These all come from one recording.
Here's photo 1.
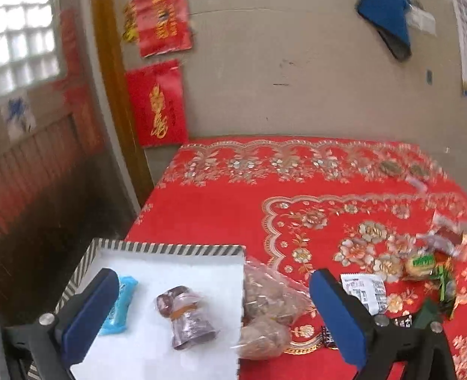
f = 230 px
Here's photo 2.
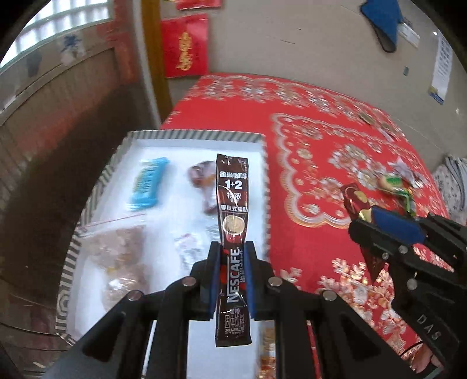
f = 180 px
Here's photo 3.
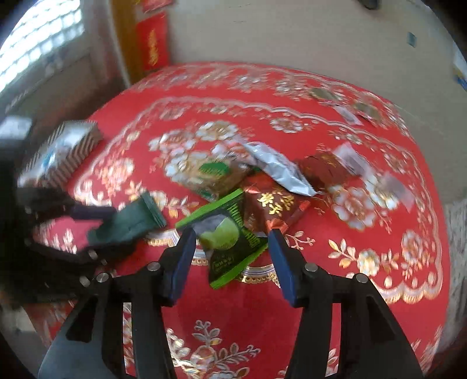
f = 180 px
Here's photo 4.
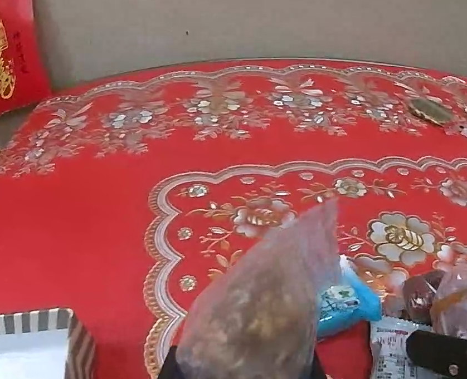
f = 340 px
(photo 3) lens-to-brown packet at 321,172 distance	152 mm
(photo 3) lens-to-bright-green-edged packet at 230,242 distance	125 mm
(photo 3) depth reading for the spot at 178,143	242 mm
